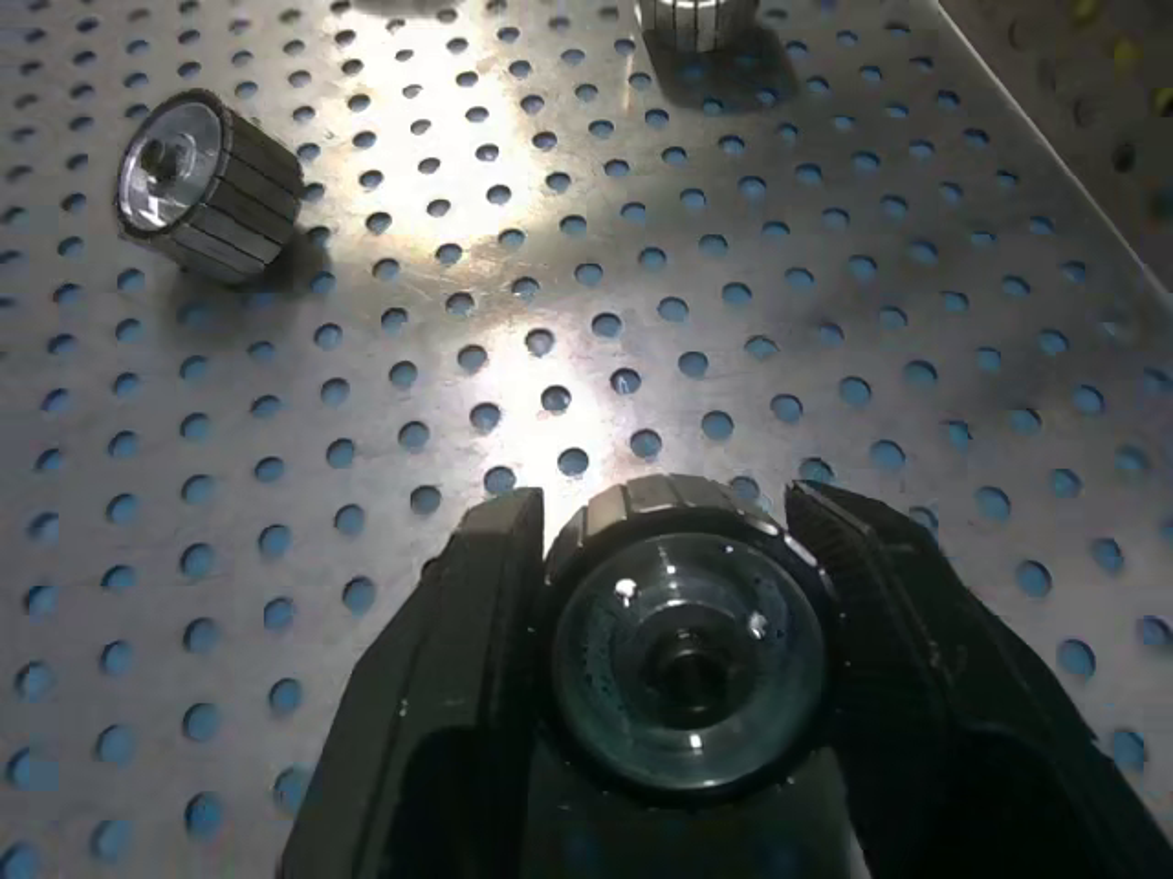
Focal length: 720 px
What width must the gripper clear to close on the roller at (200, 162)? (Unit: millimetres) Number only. 40
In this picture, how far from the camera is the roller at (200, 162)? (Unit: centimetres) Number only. 15.2
